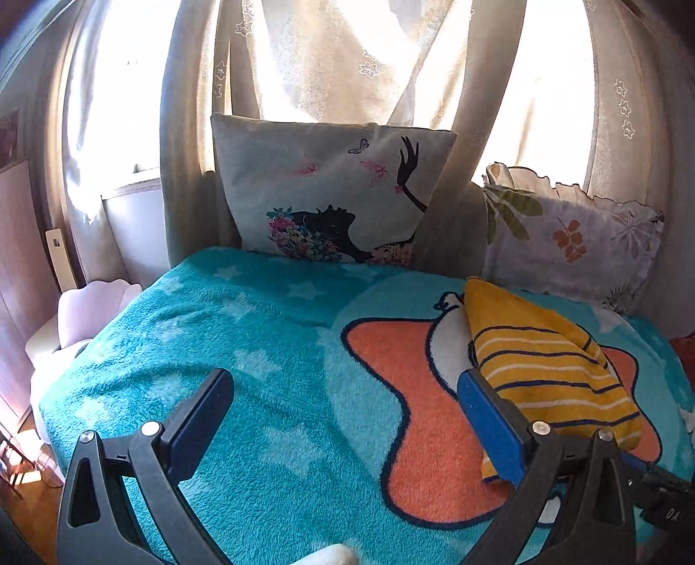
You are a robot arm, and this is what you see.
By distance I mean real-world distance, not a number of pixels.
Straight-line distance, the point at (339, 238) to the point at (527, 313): 11.7 inches.
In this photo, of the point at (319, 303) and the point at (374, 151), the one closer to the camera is the point at (374, 151).
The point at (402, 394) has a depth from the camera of 10.1 inches.
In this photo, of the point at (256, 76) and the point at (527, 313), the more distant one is the point at (256, 76).
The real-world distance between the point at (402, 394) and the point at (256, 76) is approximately 22.2 inches.
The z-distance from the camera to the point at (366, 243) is 16.7 inches.
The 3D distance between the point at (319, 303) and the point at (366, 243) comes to 4.9 inches.
